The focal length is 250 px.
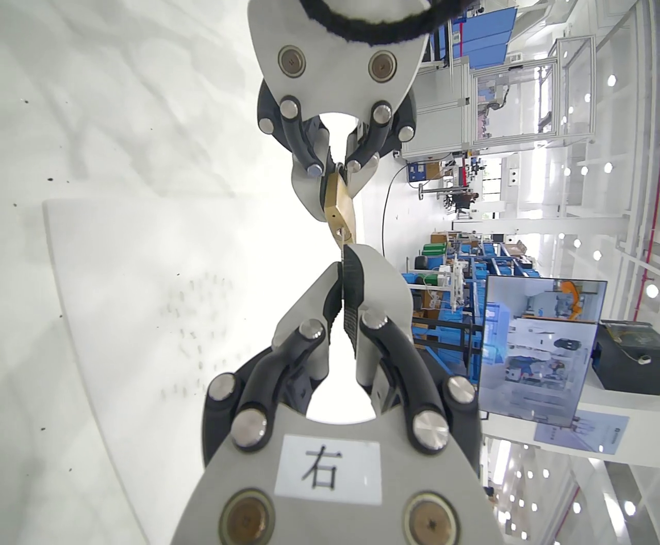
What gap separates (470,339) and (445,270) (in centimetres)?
188.8

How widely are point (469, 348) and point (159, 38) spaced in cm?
266.3

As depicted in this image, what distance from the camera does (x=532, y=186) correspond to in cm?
581.0

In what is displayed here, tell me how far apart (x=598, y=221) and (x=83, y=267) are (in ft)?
22.786

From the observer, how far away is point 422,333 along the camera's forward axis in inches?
114.77

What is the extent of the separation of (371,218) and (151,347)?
255.6cm

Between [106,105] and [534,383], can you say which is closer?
[106,105]

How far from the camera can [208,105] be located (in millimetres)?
206

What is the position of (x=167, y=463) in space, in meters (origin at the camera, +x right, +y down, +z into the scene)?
(-0.143, 0.172, 0.185)

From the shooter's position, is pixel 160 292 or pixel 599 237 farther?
pixel 599 237

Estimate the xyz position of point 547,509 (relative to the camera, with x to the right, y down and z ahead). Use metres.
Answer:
(4.223, 5.106, 4.313)

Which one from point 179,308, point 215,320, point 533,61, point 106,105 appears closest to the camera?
point 106,105

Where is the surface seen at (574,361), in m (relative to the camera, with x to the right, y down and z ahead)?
(1.901, 0.828, 1.869)

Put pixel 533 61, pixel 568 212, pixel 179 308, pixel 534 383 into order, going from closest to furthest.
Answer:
pixel 179 308, pixel 534 383, pixel 533 61, pixel 568 212

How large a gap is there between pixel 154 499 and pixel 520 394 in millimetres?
2911

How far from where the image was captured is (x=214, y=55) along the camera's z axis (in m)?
0.206

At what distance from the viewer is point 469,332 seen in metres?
2.170

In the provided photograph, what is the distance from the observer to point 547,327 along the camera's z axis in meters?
1.883

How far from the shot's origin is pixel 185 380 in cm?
19.9

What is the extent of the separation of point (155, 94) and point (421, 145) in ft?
11.229

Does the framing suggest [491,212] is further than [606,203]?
Yes

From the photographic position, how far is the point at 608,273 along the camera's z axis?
13.565ft

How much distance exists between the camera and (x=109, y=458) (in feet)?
0.491
